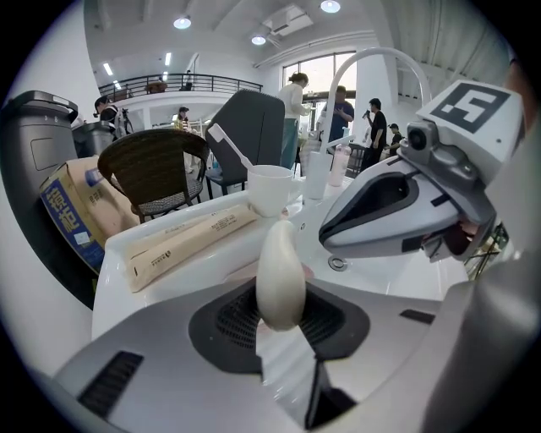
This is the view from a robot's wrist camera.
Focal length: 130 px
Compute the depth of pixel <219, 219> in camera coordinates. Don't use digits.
seven inches

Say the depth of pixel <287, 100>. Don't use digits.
forty-five inches

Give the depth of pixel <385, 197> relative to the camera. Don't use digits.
four inches

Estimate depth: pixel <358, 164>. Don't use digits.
one hundred ten inches

